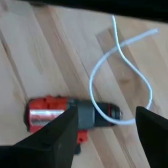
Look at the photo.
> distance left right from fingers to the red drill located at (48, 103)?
For the red drill located at (48, 103): 8 cm to the left.
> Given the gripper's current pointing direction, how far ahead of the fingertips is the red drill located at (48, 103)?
Something like 13 cm.
